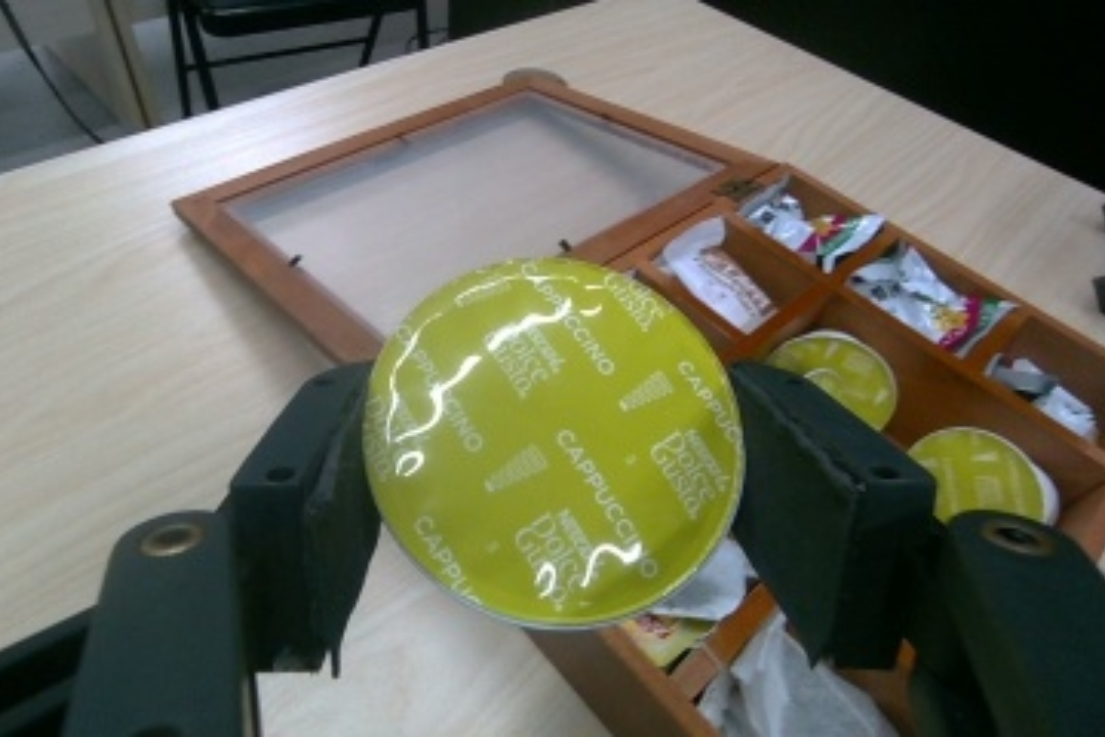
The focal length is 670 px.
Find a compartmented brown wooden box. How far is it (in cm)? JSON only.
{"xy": [323, 216], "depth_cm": 34.6}
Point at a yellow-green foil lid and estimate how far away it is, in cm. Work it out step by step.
Location: (557, 465)
Endpoints: (366, 442), (741, 442)
Apparent size = 741 - 366 = 375 px
Real size: about 5.0 cm
Distance = focal length * real size / apparent size = 670 * 5.0 / 375 = 8.9 cm
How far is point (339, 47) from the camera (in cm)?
160.2
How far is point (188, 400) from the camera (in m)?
0.28
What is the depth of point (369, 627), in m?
0.23
